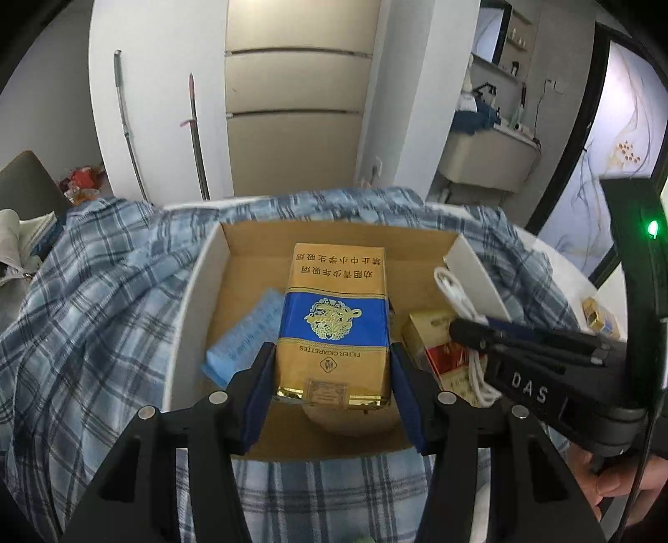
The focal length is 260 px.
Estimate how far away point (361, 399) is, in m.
0.10
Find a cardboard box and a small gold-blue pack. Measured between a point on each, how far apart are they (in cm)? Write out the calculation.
Cardboard box: at (244, 259), depth ≈ 23.4 cm
Small gold-blue pack: at (332, 347), depth ≈ 11.0 cm
Difference across the image ≈ 9.8 cm
Depth difference = 23.4 − 11.0 = 12.4 cm
Total distance = √(difference across the image² + depth difference²) = √(9.8² + 12.4²) = 15.8 cm
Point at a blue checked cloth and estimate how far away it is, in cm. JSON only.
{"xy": [130, 253], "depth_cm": 21.9}
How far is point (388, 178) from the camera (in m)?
1.27
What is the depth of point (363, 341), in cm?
11.1
